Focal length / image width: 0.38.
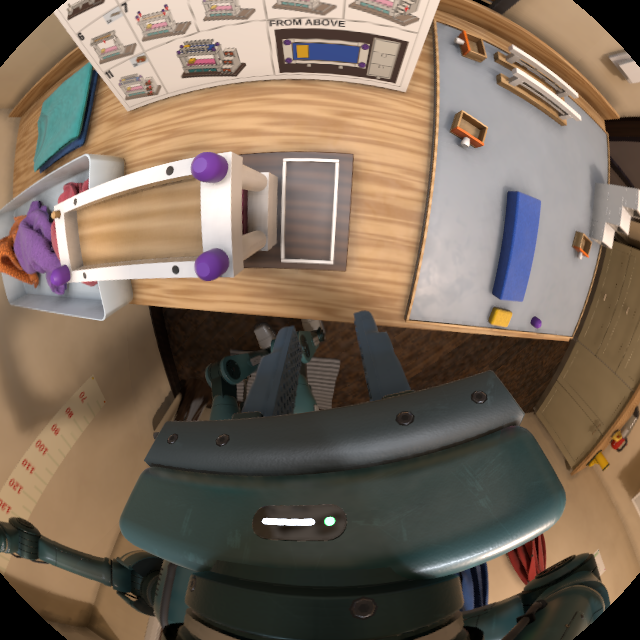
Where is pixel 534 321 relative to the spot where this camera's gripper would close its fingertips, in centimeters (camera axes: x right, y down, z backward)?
(39.0, -0.5, -17.8)

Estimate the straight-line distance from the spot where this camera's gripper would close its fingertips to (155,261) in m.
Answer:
0.142

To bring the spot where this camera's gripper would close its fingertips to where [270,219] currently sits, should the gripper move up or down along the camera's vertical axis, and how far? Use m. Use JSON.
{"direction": "up", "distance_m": 0.116}

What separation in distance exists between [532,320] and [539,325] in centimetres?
1.8

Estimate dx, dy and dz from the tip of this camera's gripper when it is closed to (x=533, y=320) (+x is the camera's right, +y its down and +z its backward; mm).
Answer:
(390, -7, -181)

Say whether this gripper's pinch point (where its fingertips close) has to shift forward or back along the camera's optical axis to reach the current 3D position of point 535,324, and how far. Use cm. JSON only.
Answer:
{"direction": "forward", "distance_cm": 17.5}

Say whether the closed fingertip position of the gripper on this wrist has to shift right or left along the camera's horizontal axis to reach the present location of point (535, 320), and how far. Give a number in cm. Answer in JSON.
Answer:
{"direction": "right", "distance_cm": 39.1}

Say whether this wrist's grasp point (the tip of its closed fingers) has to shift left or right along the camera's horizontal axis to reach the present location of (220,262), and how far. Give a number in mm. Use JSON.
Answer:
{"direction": "left", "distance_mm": 65}

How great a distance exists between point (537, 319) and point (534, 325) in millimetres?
13

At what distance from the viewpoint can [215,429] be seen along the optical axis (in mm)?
65

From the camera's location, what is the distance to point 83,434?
59.1 centimetres

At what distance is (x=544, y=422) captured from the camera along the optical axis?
1370mm

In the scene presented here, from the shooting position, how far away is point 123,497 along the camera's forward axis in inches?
28.81

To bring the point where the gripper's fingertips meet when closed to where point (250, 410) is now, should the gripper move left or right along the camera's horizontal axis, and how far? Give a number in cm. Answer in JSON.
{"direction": "left", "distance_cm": 3.1}

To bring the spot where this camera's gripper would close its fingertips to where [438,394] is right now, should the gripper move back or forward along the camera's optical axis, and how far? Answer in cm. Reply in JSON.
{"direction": "back", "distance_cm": 9.5}

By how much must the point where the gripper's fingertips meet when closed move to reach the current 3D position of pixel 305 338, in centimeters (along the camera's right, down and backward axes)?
(-5.1, 5.1, -62.7)

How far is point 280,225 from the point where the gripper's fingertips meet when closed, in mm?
187

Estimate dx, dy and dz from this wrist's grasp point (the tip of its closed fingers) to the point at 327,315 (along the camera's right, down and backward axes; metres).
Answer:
(0.006, -0.015, -0.204)

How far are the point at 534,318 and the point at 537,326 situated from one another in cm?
1.7

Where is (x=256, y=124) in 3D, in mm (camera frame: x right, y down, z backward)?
(-82, -252, -239)
